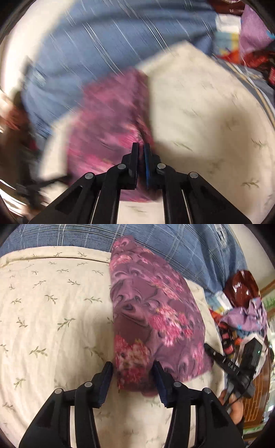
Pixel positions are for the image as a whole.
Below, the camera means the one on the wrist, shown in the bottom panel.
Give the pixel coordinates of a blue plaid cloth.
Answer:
(180, 244)

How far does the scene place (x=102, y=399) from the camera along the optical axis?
7.0cm

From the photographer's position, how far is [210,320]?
31.0 centimetres

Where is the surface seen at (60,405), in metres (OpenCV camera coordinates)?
(-0.051, 0.047, 0.049)

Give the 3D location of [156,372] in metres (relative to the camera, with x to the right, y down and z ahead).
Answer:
(0.023, 0.035, 0.100)

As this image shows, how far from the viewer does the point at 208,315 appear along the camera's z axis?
31.2 cm

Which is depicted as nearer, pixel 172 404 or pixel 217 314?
pixel 172 404

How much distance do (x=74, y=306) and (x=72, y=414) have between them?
12.8cm

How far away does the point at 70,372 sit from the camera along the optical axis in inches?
3.57

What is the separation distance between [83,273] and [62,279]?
42 mm

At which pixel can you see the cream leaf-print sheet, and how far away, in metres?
(51, 310), 0.103 metres

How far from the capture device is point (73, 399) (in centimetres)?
6.1

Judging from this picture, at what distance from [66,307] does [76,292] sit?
0.030 metres

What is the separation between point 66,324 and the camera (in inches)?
4.19

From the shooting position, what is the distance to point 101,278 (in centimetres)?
16.8

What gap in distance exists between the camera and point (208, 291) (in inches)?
14.09

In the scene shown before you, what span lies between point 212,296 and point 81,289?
1.724 feet

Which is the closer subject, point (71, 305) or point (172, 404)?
point (172, 404)

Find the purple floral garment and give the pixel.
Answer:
(155, 306)

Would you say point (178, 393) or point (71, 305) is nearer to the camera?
point (178, 393)
